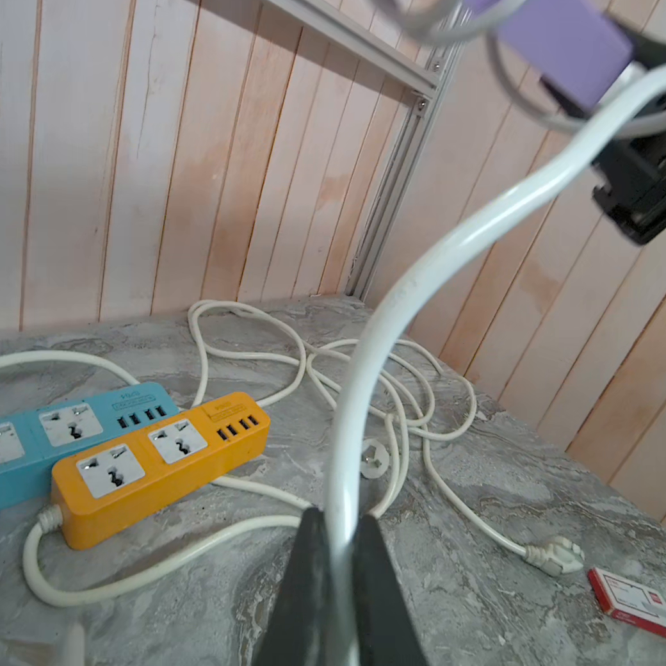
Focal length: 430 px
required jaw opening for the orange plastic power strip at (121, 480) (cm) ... 5.5
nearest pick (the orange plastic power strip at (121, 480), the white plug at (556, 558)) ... orange plastic power strip
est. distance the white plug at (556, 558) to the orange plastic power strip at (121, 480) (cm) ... 37.5
